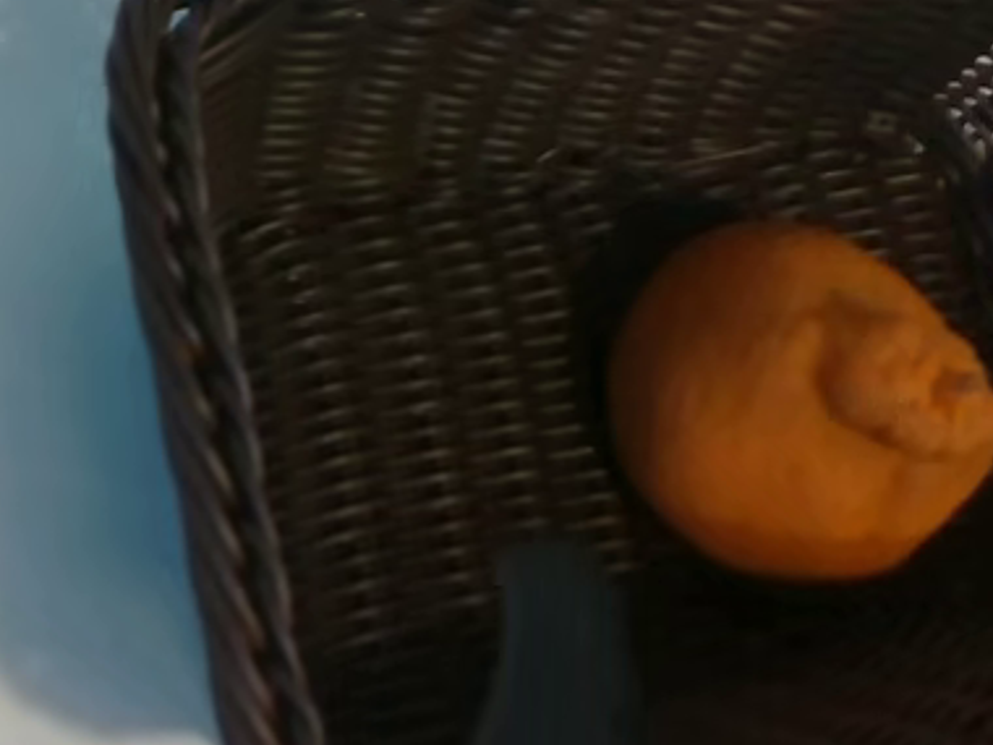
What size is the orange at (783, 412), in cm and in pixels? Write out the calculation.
Physical size ~ 6.6 cm
Edges: (673, 523), (911, 285)
Apparent size = sqrt((911 - 673)**2 + (523 - 285)**2) = 337 px
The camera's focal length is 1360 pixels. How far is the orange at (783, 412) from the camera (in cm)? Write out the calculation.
Distance = focal length * physical size / apparent size = 1360 * 6.6 / 337 = 26.6 cm
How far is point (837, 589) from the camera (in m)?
0.29
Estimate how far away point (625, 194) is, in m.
0.30
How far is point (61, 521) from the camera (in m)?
0.26
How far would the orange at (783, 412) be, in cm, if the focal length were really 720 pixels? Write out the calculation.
Distance = focal length * physical size / apparent size = 720 * 6.6 / 337 = 14.1 cm
